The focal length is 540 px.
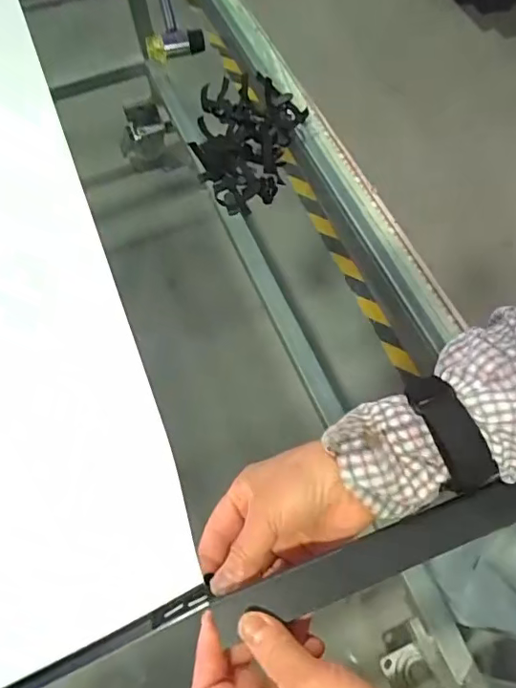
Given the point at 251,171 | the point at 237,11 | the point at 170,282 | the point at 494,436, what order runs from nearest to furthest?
the point at 494,436 < the point at 251,171 < the point at 237,11 < the point at 170,282

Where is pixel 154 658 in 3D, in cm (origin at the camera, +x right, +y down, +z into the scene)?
(-21.5, 65.1, 110.7)

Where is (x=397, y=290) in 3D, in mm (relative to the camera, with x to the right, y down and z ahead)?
(121, -46, 472)

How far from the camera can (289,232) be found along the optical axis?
1.390m

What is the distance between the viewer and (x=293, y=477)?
1.018 ft

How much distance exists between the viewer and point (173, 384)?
1.416m

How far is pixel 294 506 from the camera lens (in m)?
0.306

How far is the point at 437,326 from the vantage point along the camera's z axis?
1.488ft

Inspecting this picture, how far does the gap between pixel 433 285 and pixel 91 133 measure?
1.362 metres

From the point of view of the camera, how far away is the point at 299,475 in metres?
0.310

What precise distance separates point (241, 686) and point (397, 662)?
2.582 feet

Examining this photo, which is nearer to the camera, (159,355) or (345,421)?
(345,421)

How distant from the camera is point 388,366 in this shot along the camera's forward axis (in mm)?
1211

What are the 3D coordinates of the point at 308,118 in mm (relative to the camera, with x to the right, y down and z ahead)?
(51, -229, 554)

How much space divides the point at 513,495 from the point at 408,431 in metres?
0.077

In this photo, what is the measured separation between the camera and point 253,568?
1.000 feet

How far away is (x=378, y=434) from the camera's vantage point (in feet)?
1.008

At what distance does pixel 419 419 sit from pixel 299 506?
0.085 metres

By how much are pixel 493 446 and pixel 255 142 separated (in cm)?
37.5

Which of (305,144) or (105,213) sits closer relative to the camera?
(305,144)

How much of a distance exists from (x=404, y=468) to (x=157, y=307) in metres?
1.122

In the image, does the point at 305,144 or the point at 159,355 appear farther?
the point at 159,355

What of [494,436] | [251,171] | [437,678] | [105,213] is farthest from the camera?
[105,213]
